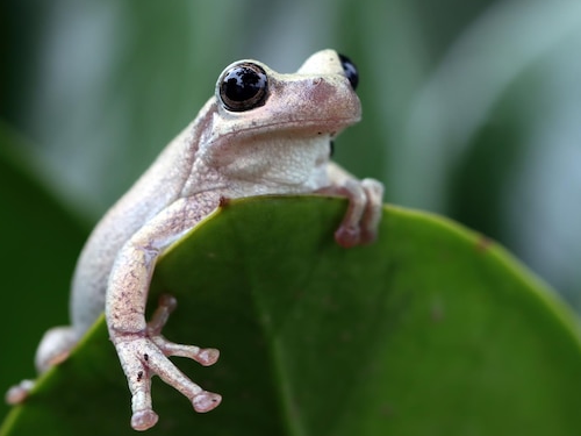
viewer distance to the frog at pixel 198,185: 134 millimeters
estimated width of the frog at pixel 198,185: 20 millimeters
